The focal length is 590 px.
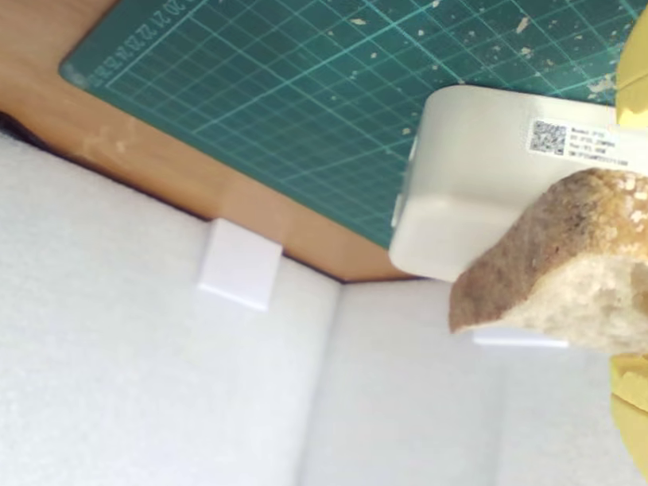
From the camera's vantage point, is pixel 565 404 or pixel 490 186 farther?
pixel 565 404

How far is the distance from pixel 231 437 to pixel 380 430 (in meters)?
0.136

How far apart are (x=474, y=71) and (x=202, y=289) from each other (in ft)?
1.127

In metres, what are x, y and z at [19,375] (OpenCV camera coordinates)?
(-0.226, 0.099, 0.434)

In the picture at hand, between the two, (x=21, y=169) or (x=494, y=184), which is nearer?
(x=494, y=184)

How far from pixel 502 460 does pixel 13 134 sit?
440mm

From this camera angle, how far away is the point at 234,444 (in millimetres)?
543

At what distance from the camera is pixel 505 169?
255mm

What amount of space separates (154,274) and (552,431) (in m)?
0.335

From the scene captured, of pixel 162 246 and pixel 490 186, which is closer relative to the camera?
pixel 490 186

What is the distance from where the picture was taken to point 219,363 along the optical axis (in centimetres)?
53.8

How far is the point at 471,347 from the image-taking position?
50.6 cm

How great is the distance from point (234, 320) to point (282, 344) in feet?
0.198

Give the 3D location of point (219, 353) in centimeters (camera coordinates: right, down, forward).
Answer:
(-9.6, 10.1, 53.9)

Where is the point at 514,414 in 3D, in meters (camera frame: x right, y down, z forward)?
(0.144, 0.130, 0.458)

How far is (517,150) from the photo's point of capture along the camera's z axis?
0.844ft

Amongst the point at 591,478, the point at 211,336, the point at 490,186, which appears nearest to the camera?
the point at 490,186

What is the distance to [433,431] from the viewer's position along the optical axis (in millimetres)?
503

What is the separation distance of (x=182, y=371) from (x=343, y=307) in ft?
0.609

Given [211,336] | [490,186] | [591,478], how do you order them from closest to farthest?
[490,186]
[591,478]
[211,336]

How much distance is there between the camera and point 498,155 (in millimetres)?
257

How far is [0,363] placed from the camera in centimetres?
42.6

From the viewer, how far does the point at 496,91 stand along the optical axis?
265 millimetres
